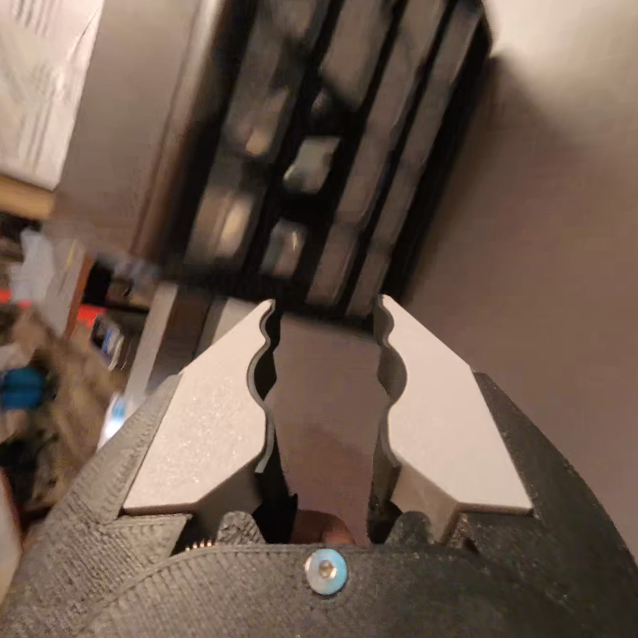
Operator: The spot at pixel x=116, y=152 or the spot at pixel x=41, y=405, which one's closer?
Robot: The spot at pixel x=116, y=152.
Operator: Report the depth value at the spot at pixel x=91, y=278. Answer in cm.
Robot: 154.5 centimetres.
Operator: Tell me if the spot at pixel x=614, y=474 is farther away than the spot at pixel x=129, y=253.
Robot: Yep.
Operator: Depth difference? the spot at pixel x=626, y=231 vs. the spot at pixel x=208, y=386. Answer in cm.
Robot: 12.6 centimetres.
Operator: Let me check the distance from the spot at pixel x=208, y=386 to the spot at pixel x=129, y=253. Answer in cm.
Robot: 8.8 centimetres.
